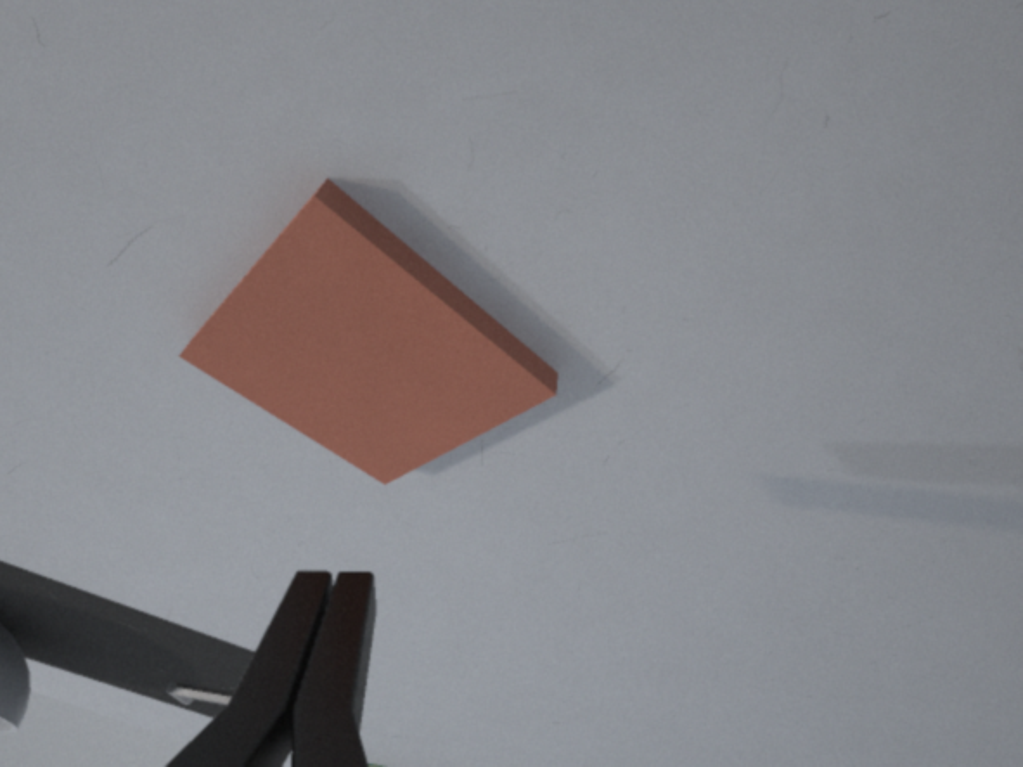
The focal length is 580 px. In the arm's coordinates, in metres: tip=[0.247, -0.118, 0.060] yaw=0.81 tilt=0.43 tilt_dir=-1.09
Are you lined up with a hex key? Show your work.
Hex key: pixel (198, 693)
Spot straight below the gripper: (394, 421)
Gap right in the picture ~ -0.185 m
Gap up in the picture ~ -0.351 m
Picture right, in the arm's axes = (cos(yaw), sin(yaw)) = (cos(0.81), sin(0.81)) = (0.689, 0.724)
Picture up, in the arm's axes = (-sin(yaw), cos(yaw)) = (-0.724, 0.689)
Move = gap right * picture right + gap up * picture up = -0.185 * (0.689, 0.724) + (-0.351) * (-0.724, 0.689) = (0.127, -0.376) m
New position = tip + move = (0.247, -0.118) + (0.127, -0.376) = (0.374, -0.494) m
Length of the move = sqrt(0.127**2 + (-0.376)**2) = 0.397 m
Lined up (within 0.02 m)? 0.397 >= 0.02, so no
